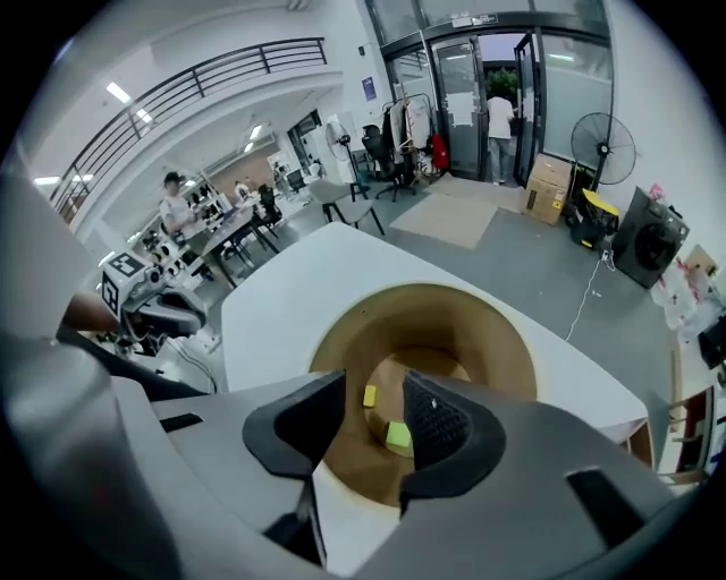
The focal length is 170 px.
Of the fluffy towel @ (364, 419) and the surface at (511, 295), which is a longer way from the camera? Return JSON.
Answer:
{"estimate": null}
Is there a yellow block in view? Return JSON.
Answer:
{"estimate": true}
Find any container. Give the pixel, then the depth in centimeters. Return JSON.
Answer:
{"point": [454, 308], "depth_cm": 17}
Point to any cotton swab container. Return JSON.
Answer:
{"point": null}
